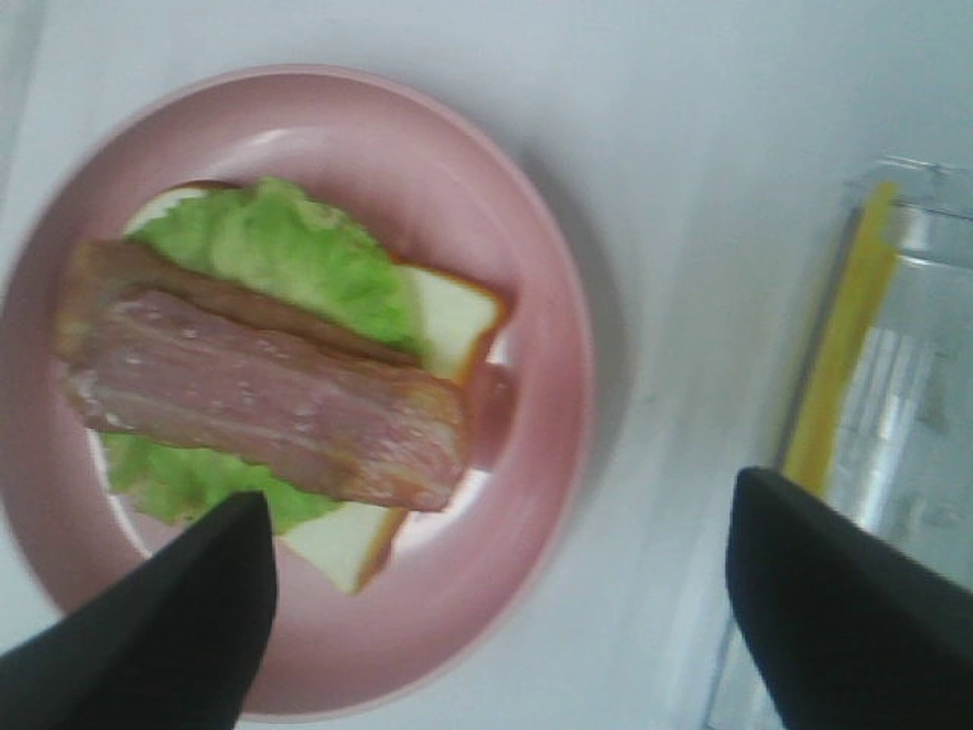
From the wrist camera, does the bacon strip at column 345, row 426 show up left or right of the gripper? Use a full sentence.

Aligning the TCP with the bacon strip at column 345, row 426 requires a shift to the left.

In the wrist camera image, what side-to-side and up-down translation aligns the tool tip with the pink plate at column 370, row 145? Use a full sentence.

To aim the arm at the pink plate, jog it 3.6 cm to the left and 4.1 cm up.

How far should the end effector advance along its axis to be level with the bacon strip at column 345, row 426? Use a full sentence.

The approach depth from the fingertips to the bacon strip at column 345, row 426 is about 10.5 cm.

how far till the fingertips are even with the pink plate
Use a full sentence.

Ignoring sideways offset, the pink plate is ahead of the fingertips along the tool axis by 16.0 cm.

